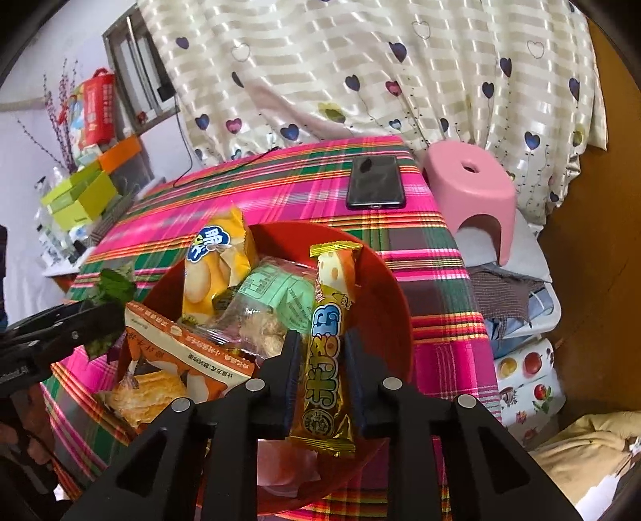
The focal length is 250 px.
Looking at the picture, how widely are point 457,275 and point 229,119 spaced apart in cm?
69.2

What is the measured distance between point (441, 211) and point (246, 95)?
1.915 feet

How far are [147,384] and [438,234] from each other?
0.274 metres

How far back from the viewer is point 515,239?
480mm

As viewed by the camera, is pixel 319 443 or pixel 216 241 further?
pixel 216 241

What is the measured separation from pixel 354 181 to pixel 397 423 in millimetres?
323

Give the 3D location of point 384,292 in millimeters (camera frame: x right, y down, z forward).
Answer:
(41, 13, 151)

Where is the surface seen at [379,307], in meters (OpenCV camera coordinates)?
(0.039, 0.023, 0.157)

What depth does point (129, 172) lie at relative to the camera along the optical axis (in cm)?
64.6

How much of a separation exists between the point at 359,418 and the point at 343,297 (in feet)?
0.247

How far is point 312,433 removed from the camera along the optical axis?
9.4 cm

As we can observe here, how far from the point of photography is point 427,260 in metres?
0.218

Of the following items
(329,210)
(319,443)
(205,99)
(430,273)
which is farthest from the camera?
(205,99)

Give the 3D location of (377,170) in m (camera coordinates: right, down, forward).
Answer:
(0.087, -0.154, 0.344)

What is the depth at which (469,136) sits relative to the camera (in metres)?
0.501

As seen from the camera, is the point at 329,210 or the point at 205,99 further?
the point at 205,99

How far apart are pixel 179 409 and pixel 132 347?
0.067m

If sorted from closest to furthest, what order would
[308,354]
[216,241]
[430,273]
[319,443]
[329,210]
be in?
[319,443], [308,354], [216,241], [430,273], [329,210]

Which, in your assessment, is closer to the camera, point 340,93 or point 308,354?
point 308,354

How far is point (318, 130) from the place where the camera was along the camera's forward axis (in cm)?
53.9

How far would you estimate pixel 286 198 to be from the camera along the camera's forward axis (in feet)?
1.149

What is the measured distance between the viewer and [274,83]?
1.431ft

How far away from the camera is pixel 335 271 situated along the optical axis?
0.145 metres
